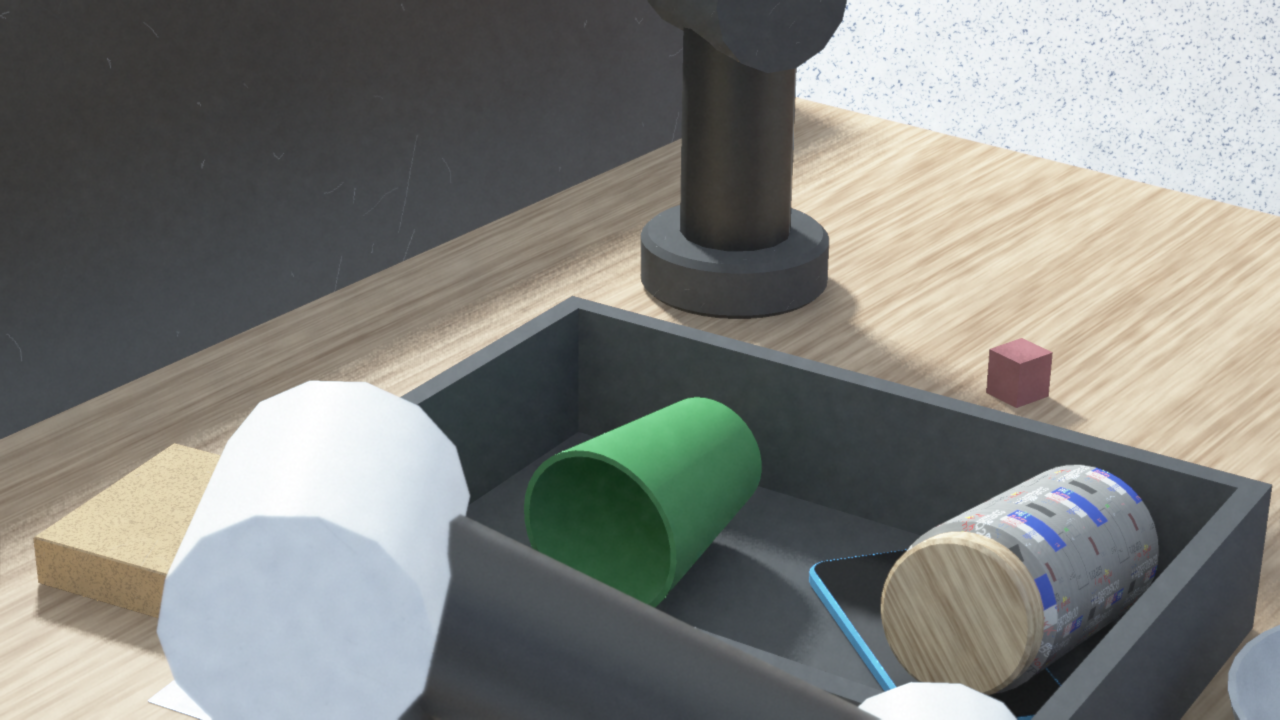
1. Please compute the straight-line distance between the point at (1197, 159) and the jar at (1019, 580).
That's roughly 2667 millimetres.
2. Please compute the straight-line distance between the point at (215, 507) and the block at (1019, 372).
That's roughly 878 millimetres.
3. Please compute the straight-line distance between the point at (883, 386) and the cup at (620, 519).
That's roughly 143 millimetres.
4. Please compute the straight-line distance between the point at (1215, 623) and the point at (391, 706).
That's roughly 644 millimetres.
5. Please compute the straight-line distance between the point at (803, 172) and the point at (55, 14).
That's roughly 540 millimetres.
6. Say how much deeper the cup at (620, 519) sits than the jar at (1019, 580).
Approximately 191 millimetres.
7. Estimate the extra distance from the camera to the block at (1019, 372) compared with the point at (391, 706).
Roughly 824 millimetres farther from the camera.
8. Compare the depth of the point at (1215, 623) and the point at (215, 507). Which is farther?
I think the point at (1215, 623).
